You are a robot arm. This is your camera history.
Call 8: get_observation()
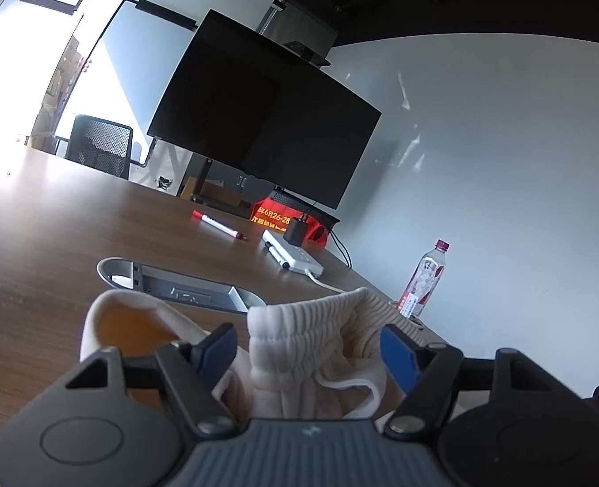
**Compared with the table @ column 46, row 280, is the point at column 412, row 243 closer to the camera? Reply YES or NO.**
NO

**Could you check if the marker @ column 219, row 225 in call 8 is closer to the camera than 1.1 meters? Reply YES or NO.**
YES

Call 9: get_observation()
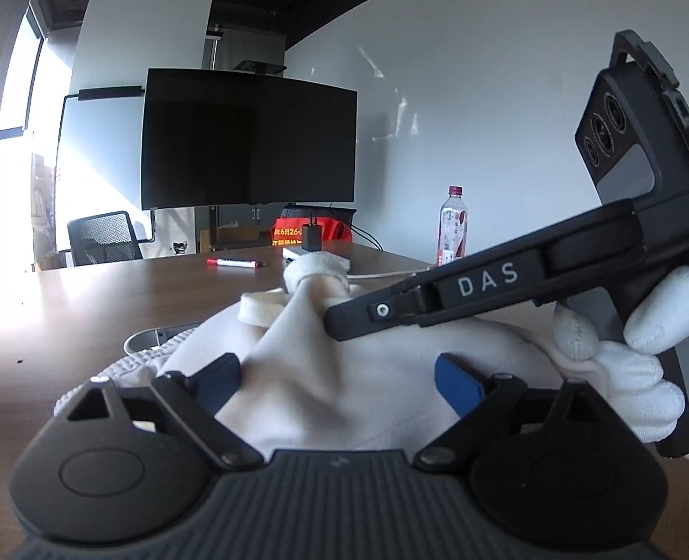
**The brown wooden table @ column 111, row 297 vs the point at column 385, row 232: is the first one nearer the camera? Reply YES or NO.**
YES

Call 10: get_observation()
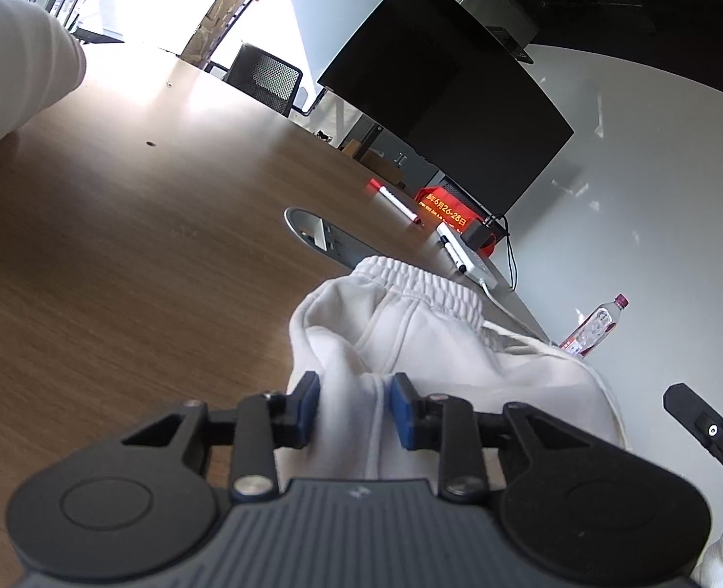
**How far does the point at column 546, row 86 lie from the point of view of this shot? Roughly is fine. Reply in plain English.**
The depth is 2.7 meters.

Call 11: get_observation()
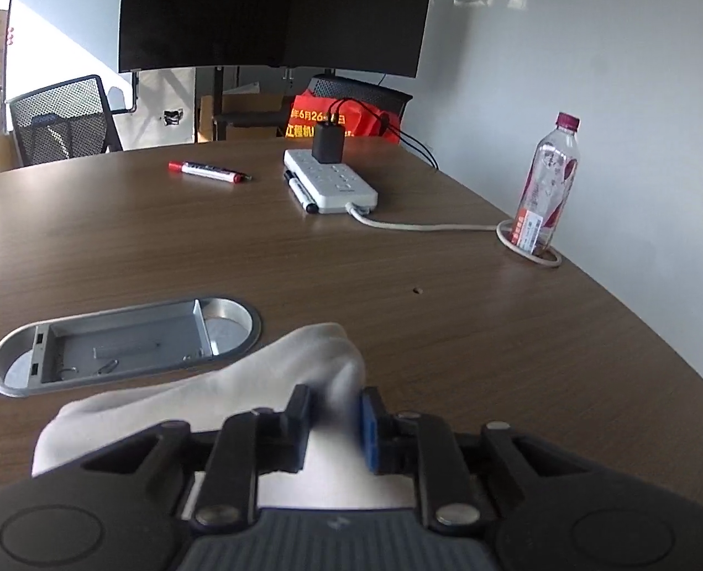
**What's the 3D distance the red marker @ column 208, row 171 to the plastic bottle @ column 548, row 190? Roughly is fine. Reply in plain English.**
Estimated: 0.5 meters.

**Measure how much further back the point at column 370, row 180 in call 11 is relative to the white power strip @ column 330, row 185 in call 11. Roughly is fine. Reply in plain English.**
Something like 0.1 meters.

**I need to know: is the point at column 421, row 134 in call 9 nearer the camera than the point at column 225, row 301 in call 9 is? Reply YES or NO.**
NO

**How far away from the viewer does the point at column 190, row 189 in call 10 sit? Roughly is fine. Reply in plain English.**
0.3 meters from the camera.

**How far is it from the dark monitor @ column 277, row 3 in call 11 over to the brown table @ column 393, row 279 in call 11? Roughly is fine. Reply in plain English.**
Estimated: 1.5 meters.

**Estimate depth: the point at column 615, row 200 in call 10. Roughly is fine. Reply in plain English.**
I'd say 1.8 meters.

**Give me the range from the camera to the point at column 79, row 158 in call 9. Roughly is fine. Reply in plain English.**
Roughly 1.4 meters.

